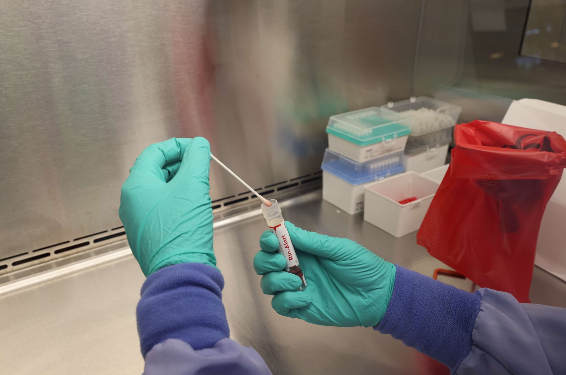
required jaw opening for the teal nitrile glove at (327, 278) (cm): 9.3
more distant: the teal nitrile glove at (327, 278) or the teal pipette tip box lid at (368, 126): teal pipette tip box lid
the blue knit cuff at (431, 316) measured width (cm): 7.4
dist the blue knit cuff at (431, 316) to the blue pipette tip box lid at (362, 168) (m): 0.329
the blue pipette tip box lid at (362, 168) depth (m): 0.871
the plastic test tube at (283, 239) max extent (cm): 9.5
